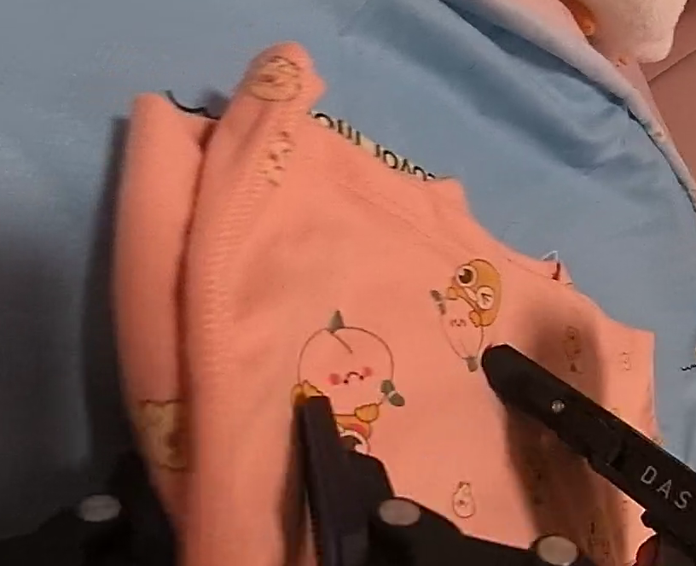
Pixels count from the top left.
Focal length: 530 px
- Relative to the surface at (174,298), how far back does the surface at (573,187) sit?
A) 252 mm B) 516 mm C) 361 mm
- A
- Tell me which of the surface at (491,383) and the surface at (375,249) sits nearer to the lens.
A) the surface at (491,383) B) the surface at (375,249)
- B
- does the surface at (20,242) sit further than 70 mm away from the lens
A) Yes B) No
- A
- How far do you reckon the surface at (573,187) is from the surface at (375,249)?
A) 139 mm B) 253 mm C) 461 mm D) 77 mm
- B
